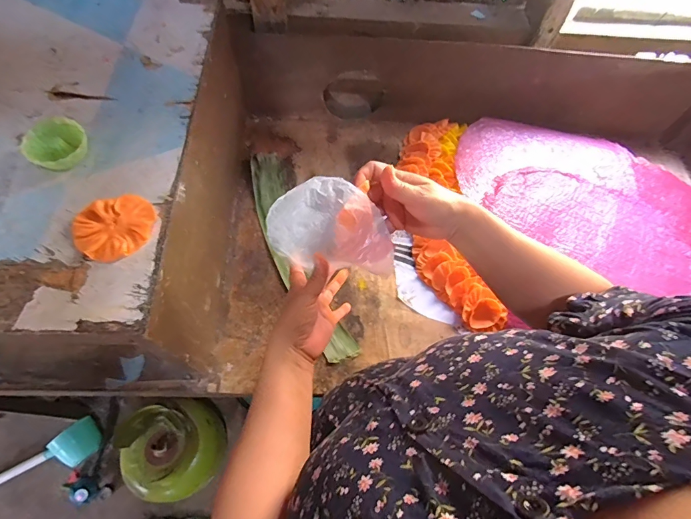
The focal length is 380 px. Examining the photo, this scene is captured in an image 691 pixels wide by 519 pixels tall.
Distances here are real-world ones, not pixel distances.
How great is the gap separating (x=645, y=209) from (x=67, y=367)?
991 mm

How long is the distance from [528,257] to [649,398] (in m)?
0.217

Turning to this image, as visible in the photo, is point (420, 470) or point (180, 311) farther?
point (180, 311)

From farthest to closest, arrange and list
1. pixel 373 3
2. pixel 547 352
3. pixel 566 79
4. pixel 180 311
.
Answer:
1. pixel 566 79
2. pixel 373 3
3. pixel 180 311
4. pixel 547 352

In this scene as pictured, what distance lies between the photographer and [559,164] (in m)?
0.725

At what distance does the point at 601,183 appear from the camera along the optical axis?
2.348 ft

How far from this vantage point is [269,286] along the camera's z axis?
2.089ft

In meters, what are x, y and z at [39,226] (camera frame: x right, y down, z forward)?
(-0.315, -0.034, 0.391)

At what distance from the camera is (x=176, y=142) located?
17.66 inches

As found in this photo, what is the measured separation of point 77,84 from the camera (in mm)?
480

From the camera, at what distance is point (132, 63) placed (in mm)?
501

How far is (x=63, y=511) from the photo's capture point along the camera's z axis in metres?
1.084

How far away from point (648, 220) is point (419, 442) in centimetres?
68.1

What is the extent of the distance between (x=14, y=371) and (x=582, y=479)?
2.280 feet

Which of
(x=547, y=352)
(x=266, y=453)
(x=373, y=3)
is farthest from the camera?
(x=373, y=3)

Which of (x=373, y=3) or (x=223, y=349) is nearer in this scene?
(x=223, y=349)

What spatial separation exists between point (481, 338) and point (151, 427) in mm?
984

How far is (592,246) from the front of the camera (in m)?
0.649

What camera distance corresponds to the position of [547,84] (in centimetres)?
86.1

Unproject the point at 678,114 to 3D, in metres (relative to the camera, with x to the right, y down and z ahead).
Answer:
(0.671, -0.291, 0.764)

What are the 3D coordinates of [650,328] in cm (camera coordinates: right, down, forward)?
(20.1, 4.6, 25.0)

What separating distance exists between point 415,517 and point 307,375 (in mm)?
200

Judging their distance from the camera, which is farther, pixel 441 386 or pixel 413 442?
pixel 441 386
